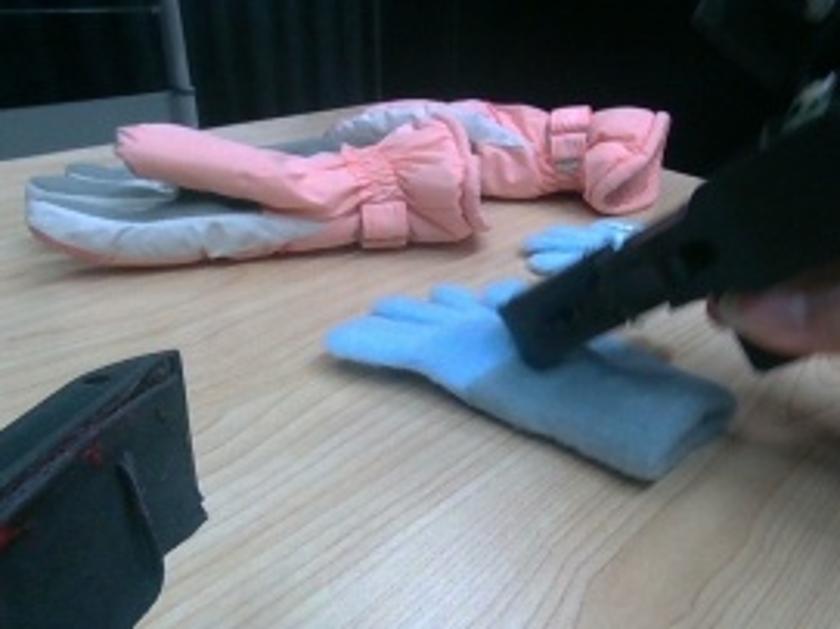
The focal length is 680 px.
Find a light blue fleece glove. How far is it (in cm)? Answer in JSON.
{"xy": [624, 410], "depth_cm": 20.2}
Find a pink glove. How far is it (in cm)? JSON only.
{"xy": [392, 193], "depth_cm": 31.5}
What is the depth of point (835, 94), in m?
0.150
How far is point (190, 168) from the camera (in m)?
0.289
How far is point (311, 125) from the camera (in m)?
0.552
